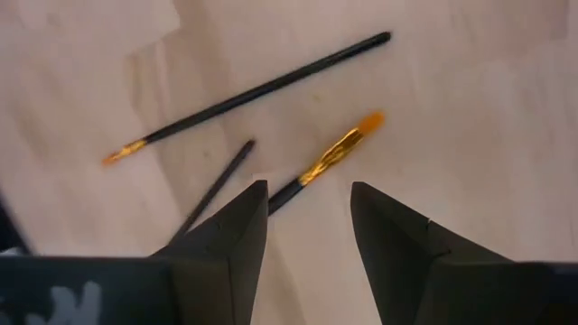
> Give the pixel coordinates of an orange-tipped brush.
[336, 153]
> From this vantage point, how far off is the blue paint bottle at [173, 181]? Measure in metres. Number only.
Not in this picture
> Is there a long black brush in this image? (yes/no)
Yes
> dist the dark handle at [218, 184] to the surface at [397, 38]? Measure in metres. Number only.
0.109
